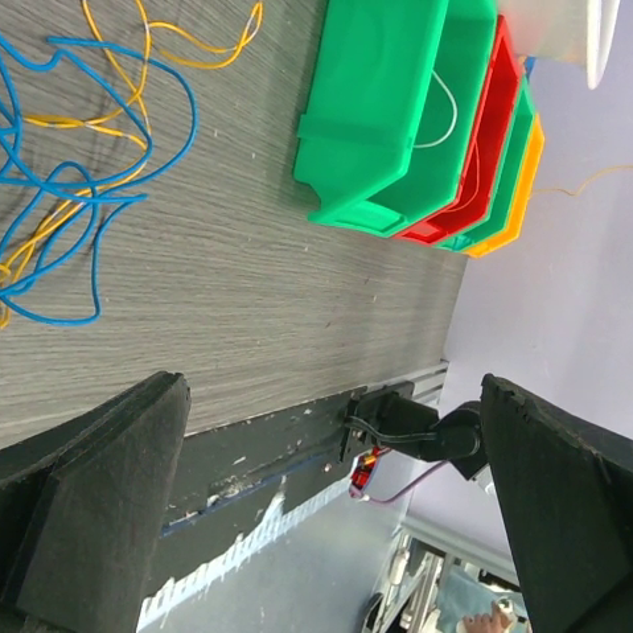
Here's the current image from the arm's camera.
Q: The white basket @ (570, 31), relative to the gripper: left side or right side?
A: right
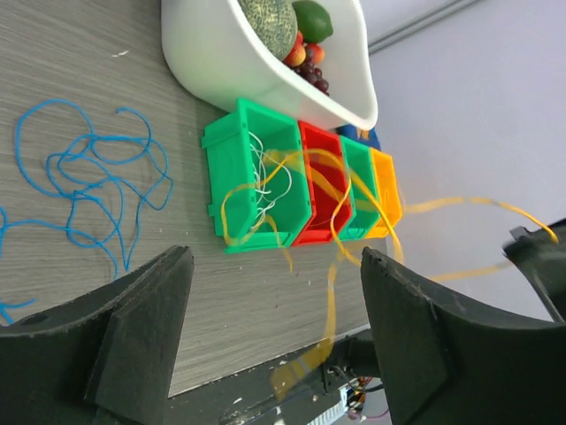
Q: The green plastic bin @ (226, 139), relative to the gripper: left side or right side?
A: left
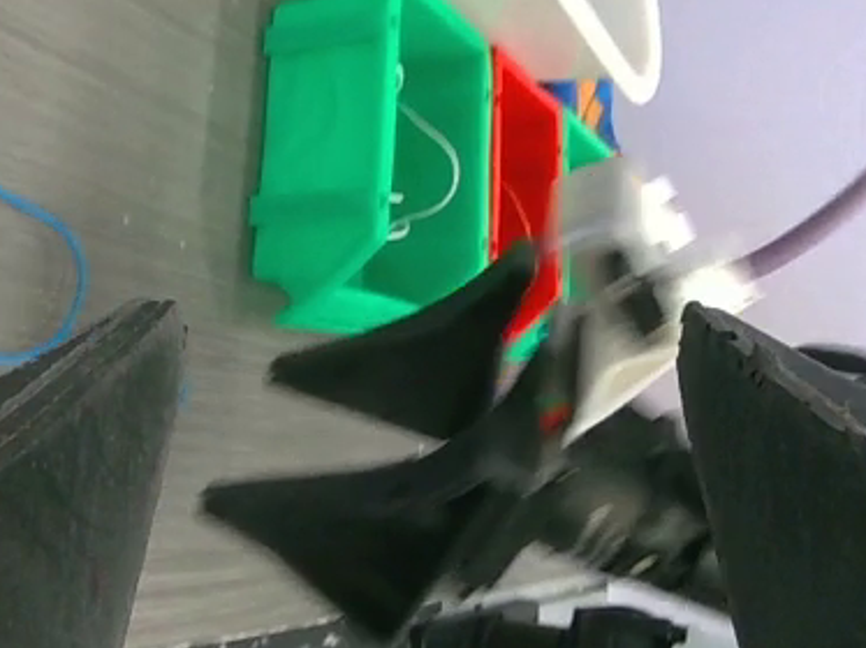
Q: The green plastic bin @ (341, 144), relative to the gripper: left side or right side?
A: left
